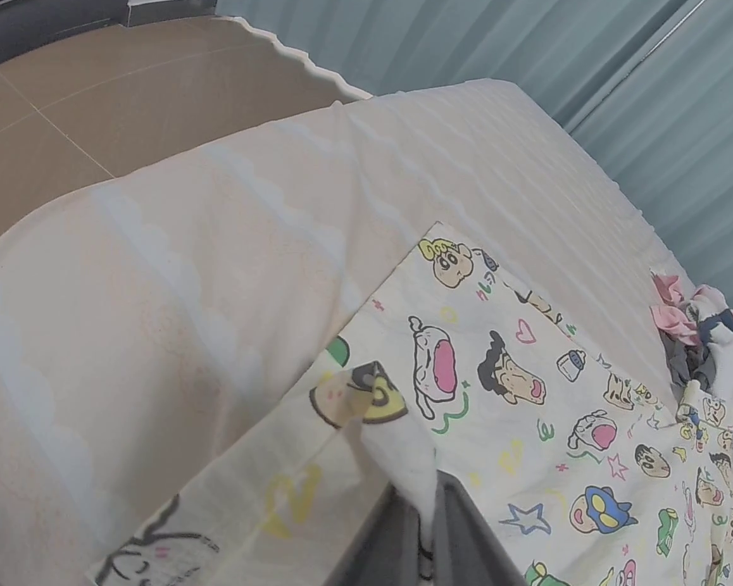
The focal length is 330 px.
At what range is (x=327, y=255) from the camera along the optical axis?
0.19m

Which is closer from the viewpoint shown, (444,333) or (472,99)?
(444,333)

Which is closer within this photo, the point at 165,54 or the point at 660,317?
the point at 660,317

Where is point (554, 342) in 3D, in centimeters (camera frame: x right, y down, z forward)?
(15.0, 3.9, 23.4)

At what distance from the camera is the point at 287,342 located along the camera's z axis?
148 millimetres

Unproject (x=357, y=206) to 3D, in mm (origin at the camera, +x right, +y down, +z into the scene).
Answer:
(-7, -59, 224)

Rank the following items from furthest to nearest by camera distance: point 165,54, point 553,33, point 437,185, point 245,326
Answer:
point 165,54
point 553,33
point 437,185
point 245,326

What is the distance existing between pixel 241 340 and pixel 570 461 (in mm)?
206

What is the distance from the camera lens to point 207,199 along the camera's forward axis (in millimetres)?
175

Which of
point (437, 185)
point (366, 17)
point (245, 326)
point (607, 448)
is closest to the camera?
point (245, 326)

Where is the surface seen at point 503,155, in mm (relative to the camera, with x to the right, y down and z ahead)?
(195, -205, 433)

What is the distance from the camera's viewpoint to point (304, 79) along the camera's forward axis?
3.962 ft

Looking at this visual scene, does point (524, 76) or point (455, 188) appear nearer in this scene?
point (455, 188)

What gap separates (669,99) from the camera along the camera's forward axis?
2.437ft

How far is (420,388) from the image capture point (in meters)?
0.16

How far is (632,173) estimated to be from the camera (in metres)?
0.97

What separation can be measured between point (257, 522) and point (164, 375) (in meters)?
0.07

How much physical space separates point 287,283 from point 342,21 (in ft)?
4.79

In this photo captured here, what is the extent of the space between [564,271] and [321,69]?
1.46m

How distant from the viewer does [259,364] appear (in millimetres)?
137

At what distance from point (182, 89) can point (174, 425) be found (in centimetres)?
114.6

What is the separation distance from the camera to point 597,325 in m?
0.28

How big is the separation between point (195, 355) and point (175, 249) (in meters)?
0.06
